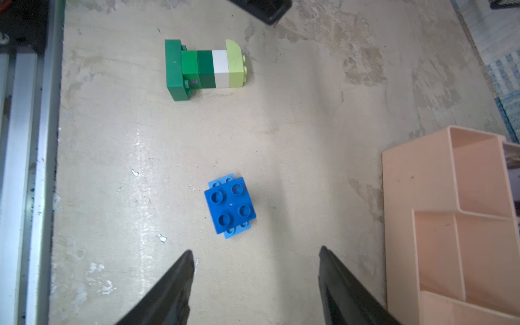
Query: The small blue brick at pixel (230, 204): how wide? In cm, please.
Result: 3.1 centimeters
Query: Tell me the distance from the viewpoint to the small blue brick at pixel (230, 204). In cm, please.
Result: 13.7 centimeters
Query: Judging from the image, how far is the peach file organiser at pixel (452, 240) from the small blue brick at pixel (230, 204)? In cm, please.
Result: 24.4 centimeters
